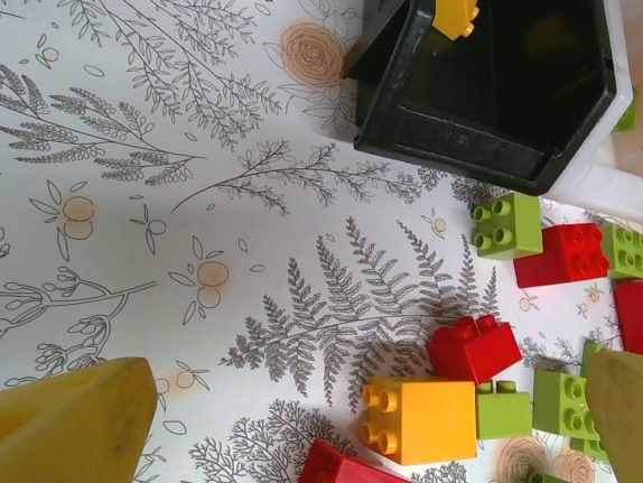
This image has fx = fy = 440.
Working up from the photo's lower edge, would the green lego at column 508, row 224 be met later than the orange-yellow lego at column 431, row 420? yes
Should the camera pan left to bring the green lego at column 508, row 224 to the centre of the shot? no
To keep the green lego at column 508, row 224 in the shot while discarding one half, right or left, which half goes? left
